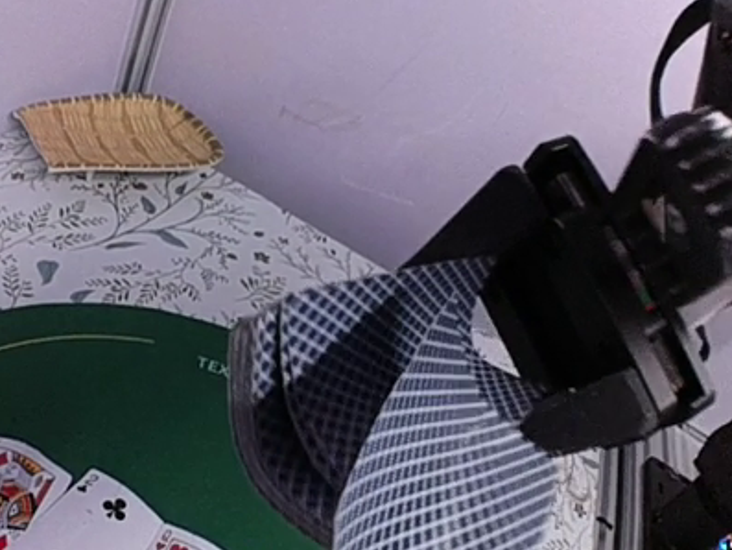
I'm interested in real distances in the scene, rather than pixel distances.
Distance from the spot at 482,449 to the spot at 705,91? The actual distance between the spot at 705,91 and the spot at 482,449 is close to 153 mm.
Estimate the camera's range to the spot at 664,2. The scene depth at the spot at 664,2 is 529 mm.
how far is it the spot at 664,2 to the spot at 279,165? The spot at 279,165 lies at a distance from the spot at 664,2 of about 468 mm.
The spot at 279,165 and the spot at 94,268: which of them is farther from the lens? As for the spot at 279,165 and the spot at 94,268, the farther away is the spot at 279,165.
